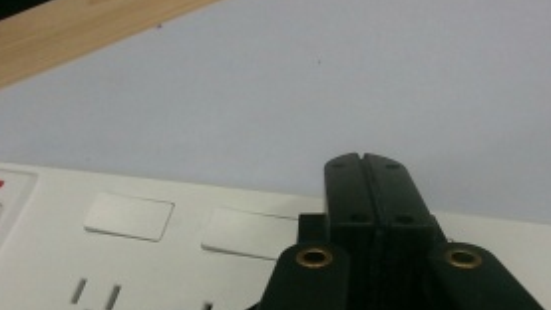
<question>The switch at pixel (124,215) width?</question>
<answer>The real width of the switch at pixel (124,215) is roughly 0.013 m.</answer>
